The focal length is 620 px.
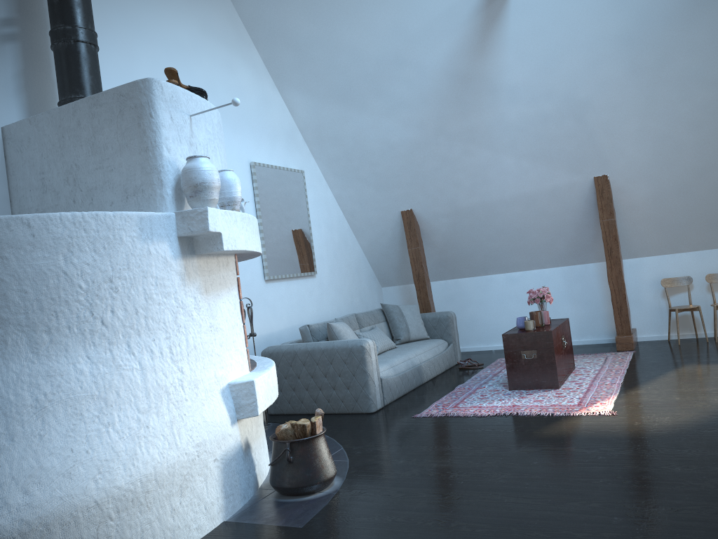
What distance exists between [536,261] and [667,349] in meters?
1.80

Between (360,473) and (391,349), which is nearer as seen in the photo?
(360,473)

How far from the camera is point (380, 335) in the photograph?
21.0 ft

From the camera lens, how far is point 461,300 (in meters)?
8.08

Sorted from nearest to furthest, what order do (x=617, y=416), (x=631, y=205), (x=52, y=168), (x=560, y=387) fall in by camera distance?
(x=52, y=168)
(x=617, y=416)
(x=560, y=387)
(x=631, y=205)

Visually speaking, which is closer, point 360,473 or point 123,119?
point 123,119

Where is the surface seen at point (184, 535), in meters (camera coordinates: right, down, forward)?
(-0.80, 1.22, 2.87)

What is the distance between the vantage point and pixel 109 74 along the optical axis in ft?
15.6

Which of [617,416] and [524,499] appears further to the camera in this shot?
[617,416]

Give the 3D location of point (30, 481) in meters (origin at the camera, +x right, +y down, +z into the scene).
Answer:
(-1.25, 0.80, 2.36)

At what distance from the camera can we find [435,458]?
374 cm

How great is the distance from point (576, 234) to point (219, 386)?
16.6ft

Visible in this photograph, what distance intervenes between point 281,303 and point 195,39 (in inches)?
104

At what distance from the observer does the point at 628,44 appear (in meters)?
5.53

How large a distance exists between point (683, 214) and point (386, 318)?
3.34m

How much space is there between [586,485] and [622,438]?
80cm

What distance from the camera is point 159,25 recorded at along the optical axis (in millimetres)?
5300

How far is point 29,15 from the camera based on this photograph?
13.8 feet

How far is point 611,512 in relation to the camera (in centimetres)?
267

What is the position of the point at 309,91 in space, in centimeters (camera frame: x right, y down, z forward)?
(-54, -193, 674)

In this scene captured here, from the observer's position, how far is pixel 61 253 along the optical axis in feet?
9.00

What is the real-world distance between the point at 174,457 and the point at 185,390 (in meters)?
0.34

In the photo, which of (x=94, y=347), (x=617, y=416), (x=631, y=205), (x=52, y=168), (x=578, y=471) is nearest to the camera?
(x=94, y=347)
